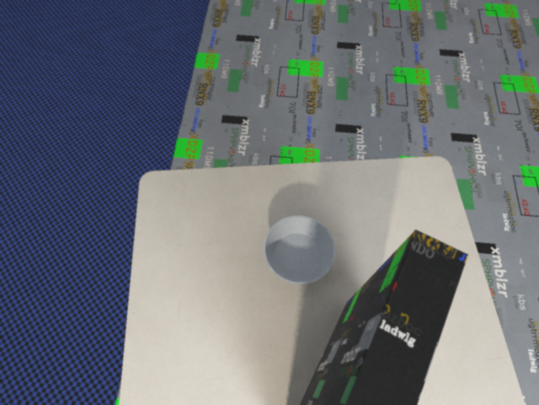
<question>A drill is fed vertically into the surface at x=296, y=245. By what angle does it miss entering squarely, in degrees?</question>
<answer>0°</answer>
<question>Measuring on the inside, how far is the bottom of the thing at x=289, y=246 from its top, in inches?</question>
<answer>1.0 in</answer>
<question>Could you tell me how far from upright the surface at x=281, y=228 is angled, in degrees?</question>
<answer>23°</answer>
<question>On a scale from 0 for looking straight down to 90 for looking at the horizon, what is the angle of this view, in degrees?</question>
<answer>26°</answer>
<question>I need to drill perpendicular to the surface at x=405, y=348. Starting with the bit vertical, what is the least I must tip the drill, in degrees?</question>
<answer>0°</answer>
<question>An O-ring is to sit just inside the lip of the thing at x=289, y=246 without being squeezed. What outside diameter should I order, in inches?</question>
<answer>3.0 in</answer>
